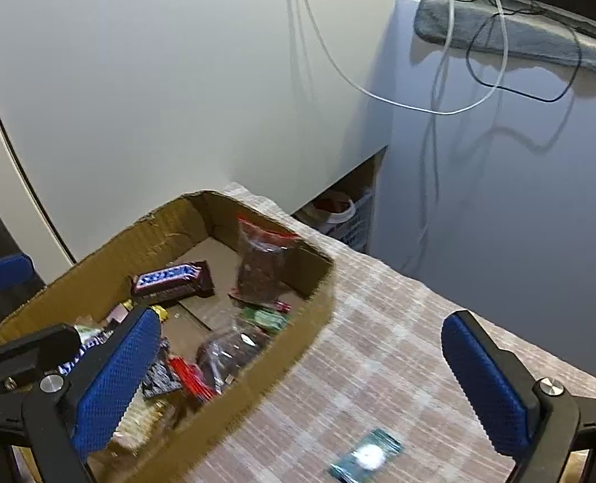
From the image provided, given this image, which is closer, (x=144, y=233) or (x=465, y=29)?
(x=144, y=233)

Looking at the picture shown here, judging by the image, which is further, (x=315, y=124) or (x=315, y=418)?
(x=315, y=124)

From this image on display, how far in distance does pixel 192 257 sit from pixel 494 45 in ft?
1.777

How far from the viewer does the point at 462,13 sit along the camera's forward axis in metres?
0.435

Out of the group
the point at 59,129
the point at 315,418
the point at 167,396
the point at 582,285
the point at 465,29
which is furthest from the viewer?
the point at 582,285

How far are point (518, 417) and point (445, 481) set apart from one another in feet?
0.580

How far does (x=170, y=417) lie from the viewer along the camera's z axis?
0.205m

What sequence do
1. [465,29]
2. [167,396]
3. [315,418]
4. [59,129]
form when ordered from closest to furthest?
[167,396] → [315,418] → [59,129] → [465,29]

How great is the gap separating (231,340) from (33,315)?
0.178m

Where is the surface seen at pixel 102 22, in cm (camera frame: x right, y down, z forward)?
(-17.2, -18.7, 22.5)

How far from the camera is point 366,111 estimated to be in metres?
0.595

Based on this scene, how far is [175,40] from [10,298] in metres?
0.397

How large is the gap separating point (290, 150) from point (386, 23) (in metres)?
0.300

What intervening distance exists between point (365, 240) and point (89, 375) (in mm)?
888

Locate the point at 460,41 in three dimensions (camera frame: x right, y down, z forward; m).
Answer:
(0.273, -0.328, 0.467)

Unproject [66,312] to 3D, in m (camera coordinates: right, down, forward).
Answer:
(-0.201, 0.066, 0.252)

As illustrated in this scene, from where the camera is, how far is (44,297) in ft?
0.767

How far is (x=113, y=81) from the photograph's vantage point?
0.865ft

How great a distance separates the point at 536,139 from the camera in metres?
0.477

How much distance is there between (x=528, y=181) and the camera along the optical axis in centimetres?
52.8

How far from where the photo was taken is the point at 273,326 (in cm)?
26.3

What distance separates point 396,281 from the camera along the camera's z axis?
0.996ft
